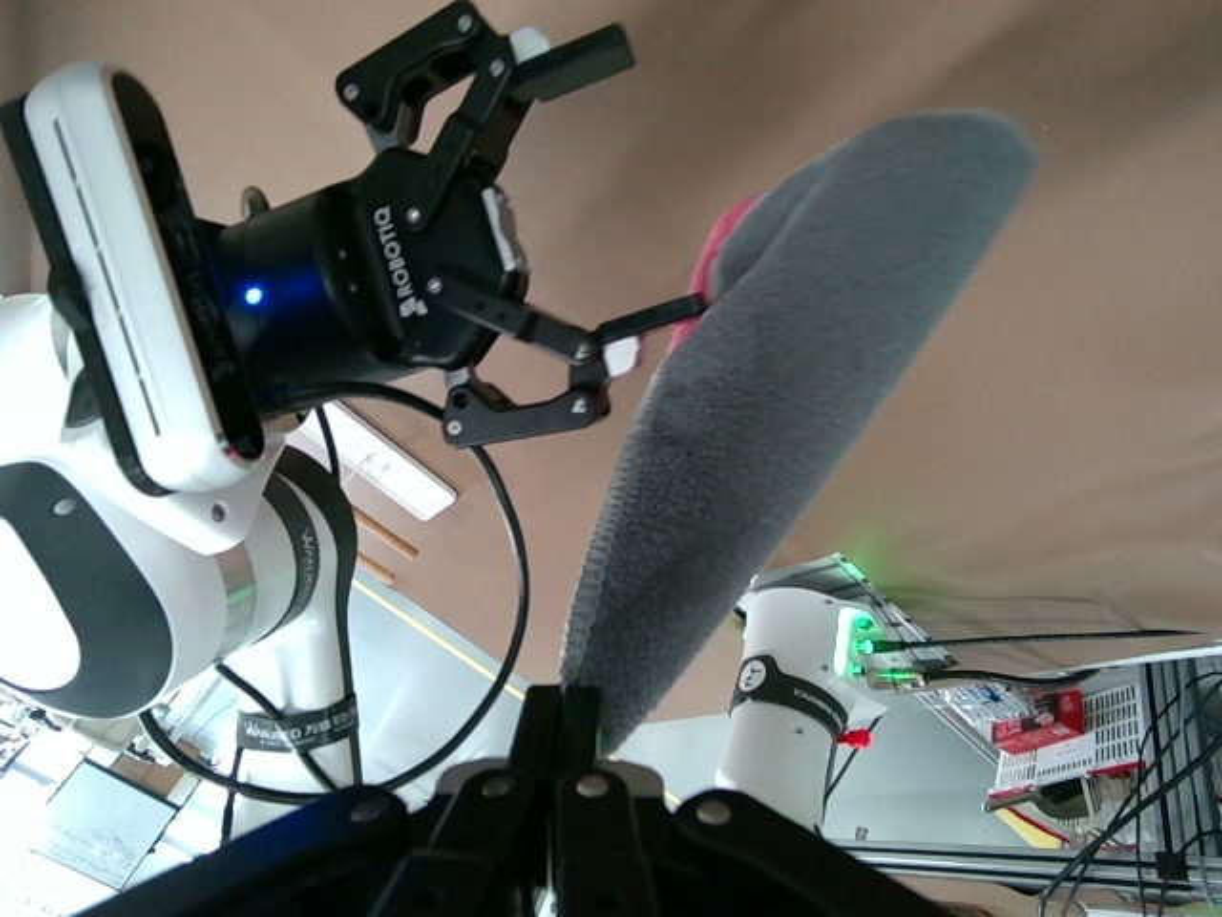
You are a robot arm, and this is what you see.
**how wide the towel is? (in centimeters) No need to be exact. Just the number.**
5

